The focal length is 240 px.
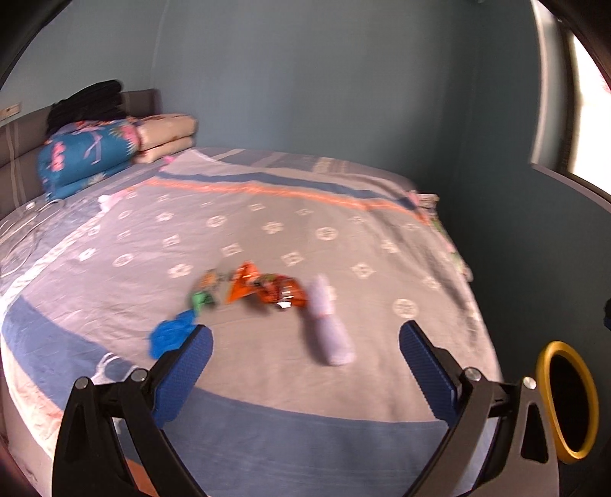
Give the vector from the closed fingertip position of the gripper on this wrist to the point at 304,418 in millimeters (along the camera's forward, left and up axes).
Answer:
(98, 0, -151)

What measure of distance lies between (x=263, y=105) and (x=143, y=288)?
5.341 feet

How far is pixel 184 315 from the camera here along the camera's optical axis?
0.313m

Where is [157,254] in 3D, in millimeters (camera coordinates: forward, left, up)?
(451, 330, 13)

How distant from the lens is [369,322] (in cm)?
37.4

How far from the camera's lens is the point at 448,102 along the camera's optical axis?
1.111 metres

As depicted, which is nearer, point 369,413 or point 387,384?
point 369,413

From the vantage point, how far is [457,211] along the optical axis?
1.302 m

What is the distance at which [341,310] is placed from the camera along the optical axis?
1.287 ft

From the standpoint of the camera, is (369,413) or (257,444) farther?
(369,413)

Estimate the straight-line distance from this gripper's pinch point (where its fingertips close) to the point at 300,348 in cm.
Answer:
21.0

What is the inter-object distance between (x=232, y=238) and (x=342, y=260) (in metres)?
0.256

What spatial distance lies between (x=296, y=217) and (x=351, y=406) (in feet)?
1.574

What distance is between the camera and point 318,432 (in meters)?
0.214

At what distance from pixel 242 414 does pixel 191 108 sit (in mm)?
2203

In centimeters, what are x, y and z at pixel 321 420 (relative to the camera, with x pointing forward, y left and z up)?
(22.8, -1.9, -18.8)

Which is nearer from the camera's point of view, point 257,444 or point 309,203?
point 257,444

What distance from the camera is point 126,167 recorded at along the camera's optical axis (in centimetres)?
110.0

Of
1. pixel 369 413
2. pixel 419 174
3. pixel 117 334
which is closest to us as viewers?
pixel 369 413

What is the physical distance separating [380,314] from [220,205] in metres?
0.521

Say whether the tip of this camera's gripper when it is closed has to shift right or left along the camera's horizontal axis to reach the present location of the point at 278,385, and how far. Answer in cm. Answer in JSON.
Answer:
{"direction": "left", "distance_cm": 3.3}

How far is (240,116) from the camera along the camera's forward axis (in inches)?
60.62

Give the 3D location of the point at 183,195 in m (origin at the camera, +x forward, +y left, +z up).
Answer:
(0.678, 0.401, 0.212)

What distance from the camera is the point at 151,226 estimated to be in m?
0.524

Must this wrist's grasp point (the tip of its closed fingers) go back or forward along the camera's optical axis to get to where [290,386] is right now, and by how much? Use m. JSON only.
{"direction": "forward", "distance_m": 0.135}

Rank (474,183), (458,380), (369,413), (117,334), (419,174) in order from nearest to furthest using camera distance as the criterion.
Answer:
(458,380)
(369,413)
(117,334)
(474,183)
(419,174)

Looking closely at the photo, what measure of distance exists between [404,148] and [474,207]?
63.3 centimetres
